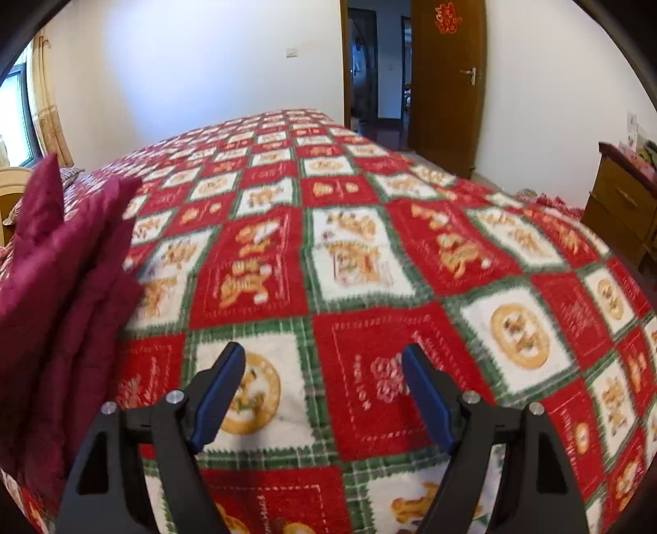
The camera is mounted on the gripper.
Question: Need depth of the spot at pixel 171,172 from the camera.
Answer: The camera is 474 mm from the spot at pixel 171,172.

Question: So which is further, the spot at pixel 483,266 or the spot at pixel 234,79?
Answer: The spot at pixel 234,79, by depth.

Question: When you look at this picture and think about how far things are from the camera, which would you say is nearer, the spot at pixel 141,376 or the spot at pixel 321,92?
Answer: The spot at pixel 141,376 sits closer.

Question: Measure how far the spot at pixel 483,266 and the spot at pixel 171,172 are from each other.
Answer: Around 615 mm, point to point.

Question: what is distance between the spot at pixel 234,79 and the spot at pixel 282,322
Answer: I'd say 2219 mm.

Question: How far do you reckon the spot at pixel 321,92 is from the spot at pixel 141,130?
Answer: About 1623 mm.

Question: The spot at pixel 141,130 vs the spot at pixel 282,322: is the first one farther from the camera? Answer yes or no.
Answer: Yes

